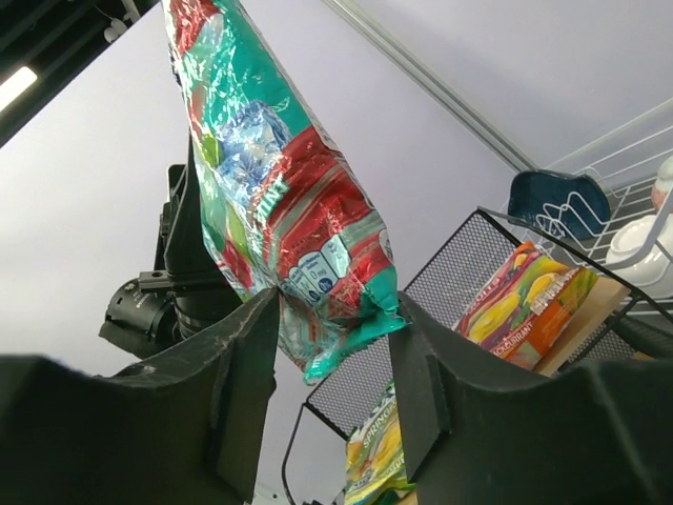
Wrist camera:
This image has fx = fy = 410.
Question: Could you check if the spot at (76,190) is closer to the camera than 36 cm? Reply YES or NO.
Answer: NO

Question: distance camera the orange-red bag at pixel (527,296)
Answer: 30.3 cm

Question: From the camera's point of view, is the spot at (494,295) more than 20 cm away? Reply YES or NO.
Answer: YES

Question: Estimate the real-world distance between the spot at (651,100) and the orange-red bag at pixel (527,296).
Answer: 50.1 cm

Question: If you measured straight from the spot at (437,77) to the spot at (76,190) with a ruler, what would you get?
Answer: 76.4 cm

